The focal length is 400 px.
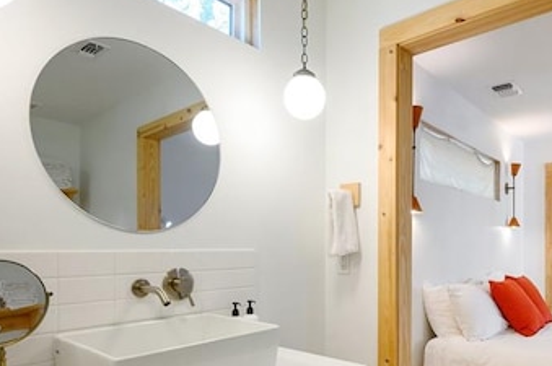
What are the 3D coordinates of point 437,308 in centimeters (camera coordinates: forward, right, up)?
(249, 111, -86)

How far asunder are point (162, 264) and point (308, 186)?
2.74ft

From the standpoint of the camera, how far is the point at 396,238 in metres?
1.69

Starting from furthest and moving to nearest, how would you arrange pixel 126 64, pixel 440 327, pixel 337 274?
pixel 440 327
pixel 337 274
pixel 126 64

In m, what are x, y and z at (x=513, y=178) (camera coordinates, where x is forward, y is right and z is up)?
(4.03, 2.58, 0.05)

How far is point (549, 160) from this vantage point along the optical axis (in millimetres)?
4346

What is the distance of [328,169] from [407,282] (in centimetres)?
71

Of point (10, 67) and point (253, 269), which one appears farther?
point (253, 269)

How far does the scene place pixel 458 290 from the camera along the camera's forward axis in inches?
97.4

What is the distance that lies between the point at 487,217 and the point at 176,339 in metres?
3.21

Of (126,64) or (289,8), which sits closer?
(126,64)

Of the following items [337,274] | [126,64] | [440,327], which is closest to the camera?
[126,64]

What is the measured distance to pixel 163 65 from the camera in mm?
1601

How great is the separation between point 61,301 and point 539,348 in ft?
7.98

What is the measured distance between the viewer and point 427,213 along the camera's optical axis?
2.68 metres

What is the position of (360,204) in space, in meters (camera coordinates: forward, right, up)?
(1.89, 0.42, -0.11)

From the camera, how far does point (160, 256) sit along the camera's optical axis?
146 centimetres

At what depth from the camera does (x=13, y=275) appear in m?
1.12

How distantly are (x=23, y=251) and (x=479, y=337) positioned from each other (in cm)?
240

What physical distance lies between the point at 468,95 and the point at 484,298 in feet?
5.57

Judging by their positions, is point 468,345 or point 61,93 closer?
point 61,93

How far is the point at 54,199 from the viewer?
4.25ft

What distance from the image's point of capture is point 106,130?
148 centimetres
